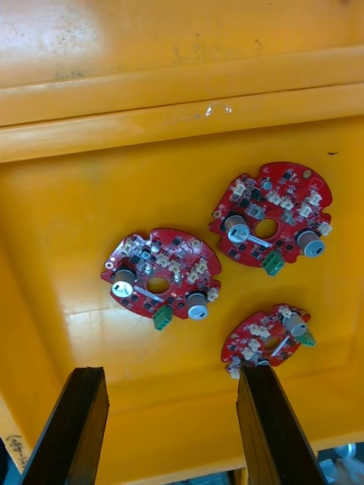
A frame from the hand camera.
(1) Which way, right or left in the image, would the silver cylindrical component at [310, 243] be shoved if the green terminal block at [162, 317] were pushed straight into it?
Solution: right
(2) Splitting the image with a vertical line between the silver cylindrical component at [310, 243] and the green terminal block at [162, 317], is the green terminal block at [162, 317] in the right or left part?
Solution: left
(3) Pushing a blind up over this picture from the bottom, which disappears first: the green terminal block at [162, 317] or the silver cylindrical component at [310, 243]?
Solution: the green terminal block
